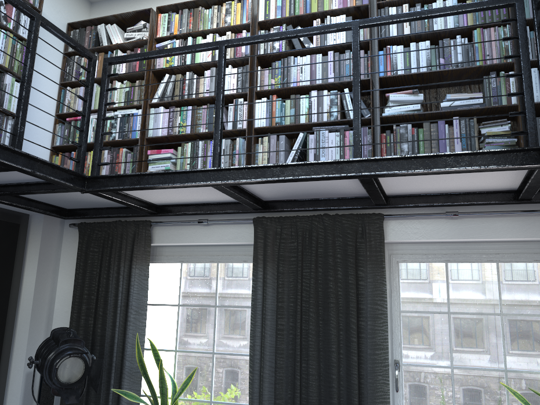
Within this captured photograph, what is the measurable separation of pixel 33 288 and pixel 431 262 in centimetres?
304

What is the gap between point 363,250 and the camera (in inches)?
138

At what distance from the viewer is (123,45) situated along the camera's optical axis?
4.28 metres

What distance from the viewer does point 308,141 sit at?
359 centimetres

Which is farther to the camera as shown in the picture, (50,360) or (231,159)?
(231,159)

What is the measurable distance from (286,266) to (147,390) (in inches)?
60.0

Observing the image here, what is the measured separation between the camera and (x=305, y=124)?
359 centimetres

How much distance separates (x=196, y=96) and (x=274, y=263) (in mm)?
1418

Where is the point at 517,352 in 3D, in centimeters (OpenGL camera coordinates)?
(156, -94, -329)

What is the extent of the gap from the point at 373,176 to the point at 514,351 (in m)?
1.57

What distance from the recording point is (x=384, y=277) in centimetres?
343

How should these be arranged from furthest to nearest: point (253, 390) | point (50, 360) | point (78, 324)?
point (78, 324) > point (253, 390) > point (50, 360)

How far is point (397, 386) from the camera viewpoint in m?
3.39

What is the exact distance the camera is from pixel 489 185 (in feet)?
10.4

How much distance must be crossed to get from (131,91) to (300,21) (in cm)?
147

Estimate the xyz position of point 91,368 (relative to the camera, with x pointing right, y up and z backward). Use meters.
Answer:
(-1.12, -1.04, -3.27)

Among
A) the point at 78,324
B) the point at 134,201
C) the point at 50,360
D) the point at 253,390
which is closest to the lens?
the point at 50,360

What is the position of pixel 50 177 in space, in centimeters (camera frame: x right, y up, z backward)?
(-127, 14, -295)

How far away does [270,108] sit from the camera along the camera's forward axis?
12.2ft

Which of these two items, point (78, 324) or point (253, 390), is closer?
point (253, 390)

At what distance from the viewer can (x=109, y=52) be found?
14.1 feet

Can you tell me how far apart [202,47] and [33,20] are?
3.20 ft

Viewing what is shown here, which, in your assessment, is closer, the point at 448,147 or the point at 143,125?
the point at 448,147
